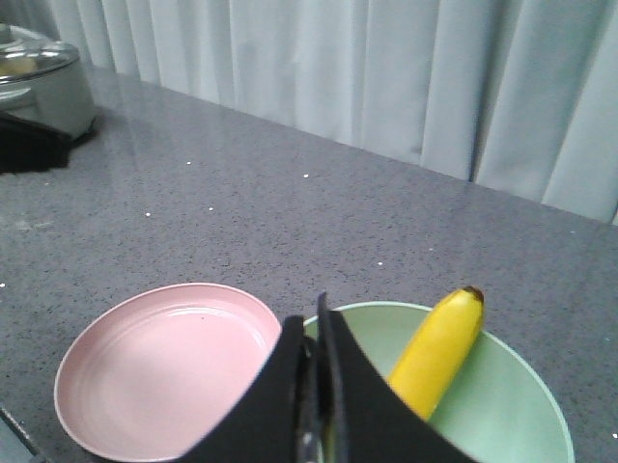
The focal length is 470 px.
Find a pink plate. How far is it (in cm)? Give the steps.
Pixel: (164, 364)
Endpoints: (82, 446), (238, 289)
Apparent size = √((238 - 82)² + (446 - 289)²) = 221 px
Actual size ≈ 19.5 cm
Depth = focal length × actual size / apparent size = 470 × 19.5 / 221 = 41.5 cm
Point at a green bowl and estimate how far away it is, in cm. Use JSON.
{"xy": [496, 412], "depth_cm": 35.0}
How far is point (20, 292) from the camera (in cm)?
54.4
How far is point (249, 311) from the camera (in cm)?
48.8
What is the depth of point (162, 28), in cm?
105.2
